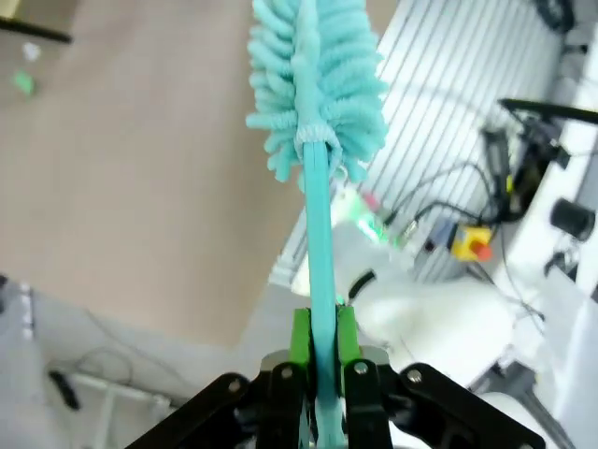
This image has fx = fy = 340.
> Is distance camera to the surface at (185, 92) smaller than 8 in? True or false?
false
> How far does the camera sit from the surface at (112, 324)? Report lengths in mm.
Estimated at 1467 mm.
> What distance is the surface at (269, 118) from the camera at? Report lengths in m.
The camera is 0.131 m from the surface at (269, 118).
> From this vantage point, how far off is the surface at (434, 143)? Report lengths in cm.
64.3 cm from the camera.
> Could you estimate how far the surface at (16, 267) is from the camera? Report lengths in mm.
Maybe 418 mm.
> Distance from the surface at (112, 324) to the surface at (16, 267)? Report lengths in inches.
48.0 in
